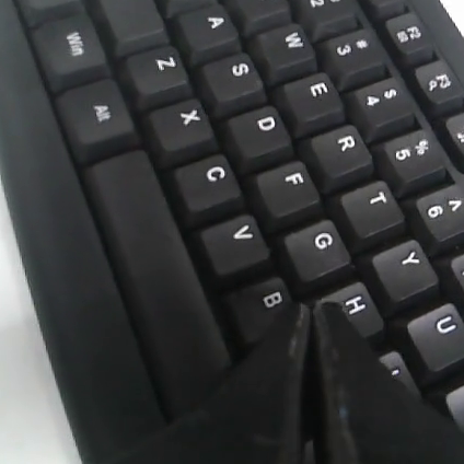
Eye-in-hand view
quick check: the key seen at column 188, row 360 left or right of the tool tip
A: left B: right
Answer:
A
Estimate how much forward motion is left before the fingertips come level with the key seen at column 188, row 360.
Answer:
0.6 cm
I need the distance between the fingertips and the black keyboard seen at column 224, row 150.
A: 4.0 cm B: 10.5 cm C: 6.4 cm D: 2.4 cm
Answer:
C
